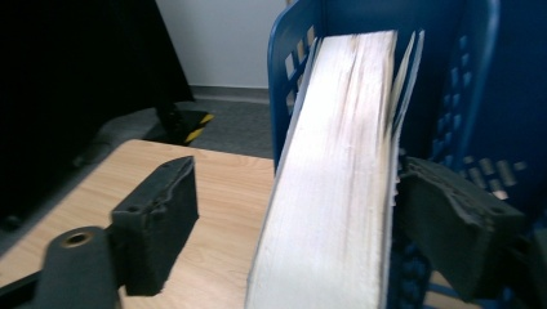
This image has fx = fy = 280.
Measured from the camera, the spot at <92, 170> is 149.9 cm away.
Between the white-paged book located at <334, 179> and the spot at <461, 76>, the nearer to the camera turns out to be the white-paged book located at <334, 179>.
Looking at the spot at <76, 214> and the spot at <161, 81>, the one further back is the spot at <161, 81>.
